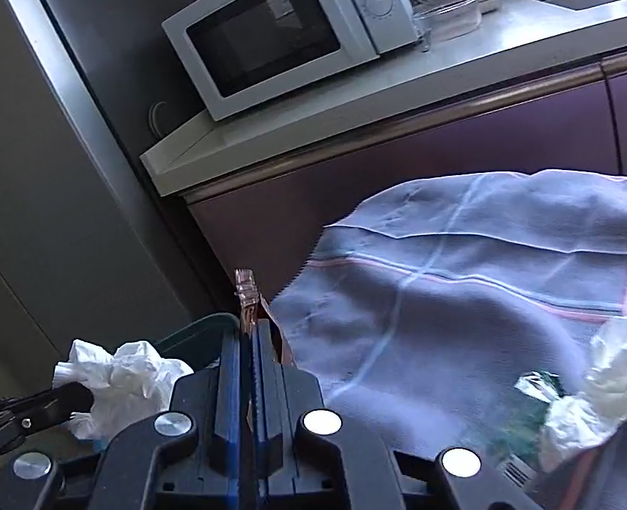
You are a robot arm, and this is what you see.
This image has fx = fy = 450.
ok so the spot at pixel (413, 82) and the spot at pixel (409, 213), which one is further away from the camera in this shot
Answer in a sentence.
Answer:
That would be the spot at pixel (413, 82).
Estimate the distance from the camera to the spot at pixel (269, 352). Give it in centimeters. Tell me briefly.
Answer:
About 11 cm.
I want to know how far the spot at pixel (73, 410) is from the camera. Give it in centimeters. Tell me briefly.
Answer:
Close to 20 cm.
